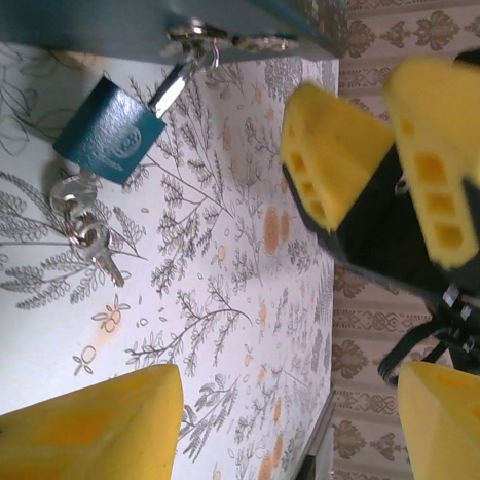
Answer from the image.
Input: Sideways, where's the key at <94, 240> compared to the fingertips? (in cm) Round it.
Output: left 7 centimetres
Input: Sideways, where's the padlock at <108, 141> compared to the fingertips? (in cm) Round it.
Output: left 5 centimetres
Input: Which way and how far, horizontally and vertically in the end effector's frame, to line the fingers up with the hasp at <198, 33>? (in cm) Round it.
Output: left 2 centimetres, then up 7 centimetres
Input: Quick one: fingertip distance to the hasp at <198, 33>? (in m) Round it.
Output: 0.09 metres
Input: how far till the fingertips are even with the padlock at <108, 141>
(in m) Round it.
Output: 0.04 metres
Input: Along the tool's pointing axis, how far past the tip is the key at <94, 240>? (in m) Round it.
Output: 0.05 metres
